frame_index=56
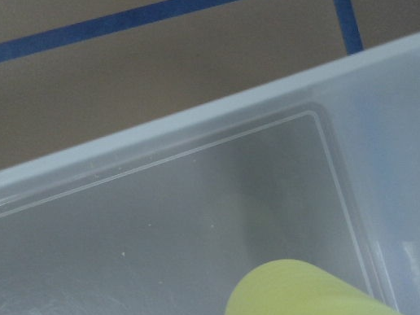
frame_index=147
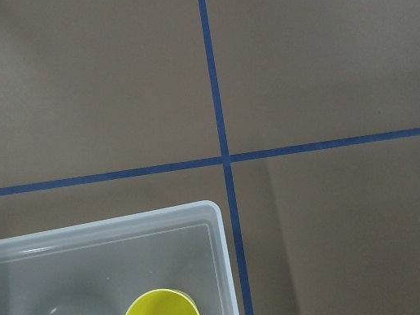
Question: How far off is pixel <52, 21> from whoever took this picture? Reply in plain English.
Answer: In camera coordinates, pixel <52, 21> has a depth of 533 millimeters.

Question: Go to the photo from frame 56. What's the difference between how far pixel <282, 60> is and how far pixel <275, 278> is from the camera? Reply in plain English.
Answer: Taking pixel <275, 278> as the reference, pixel <282, 60> is farther away by 30 millimeters.

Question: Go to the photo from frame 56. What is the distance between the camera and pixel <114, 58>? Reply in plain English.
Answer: Relative to the camera, pixel <114, 58> sits at a depth of 205 millimeters.

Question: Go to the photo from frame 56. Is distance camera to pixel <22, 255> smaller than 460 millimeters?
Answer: yes

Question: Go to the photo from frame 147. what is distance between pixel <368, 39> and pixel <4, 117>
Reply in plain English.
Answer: A string stretched from pixel <368, 39> to pixel <4, 117> would measure 503 millimeters.

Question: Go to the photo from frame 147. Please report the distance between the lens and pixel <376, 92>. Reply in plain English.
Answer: The distance from the camera to pixel <376, 92> comes out to 496 millimeters.

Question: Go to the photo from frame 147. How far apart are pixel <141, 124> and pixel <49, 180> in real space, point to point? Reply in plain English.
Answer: Between pixel <141, 124> and pixel <49, 180>, the distance is 136 millimeters.

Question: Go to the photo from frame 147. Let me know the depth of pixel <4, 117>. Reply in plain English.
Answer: Seen from the camera, pixel <4, 117> lies at a depth of 502 millimeters.

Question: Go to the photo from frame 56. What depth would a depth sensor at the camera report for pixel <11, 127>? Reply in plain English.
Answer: The distance between the lens and pixel <11, 127> is 201 millimeters.

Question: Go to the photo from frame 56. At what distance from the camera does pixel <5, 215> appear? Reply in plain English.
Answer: Pixel <5, 215> lies at roughly 202 millimeters from the camera.

